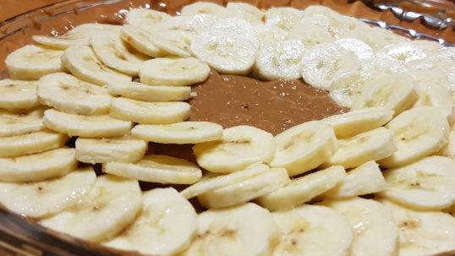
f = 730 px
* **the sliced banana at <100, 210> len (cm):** 3.4
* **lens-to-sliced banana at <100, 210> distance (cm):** 23.7
